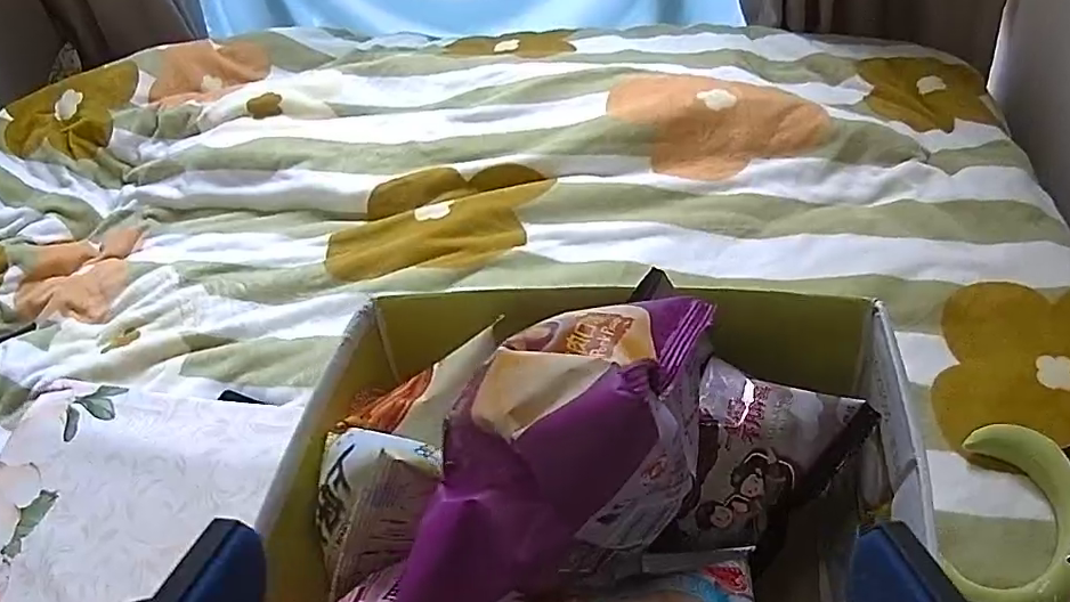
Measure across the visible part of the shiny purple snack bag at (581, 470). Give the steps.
True span ≈ 7.6 cm
Edges: (446, 431), (683, 500)
Span in pixels = √((683 - 446)² + (500 - 431)²) = 247 px
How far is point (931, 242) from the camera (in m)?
0.724
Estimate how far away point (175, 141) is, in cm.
107.8
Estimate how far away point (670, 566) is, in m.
0.223
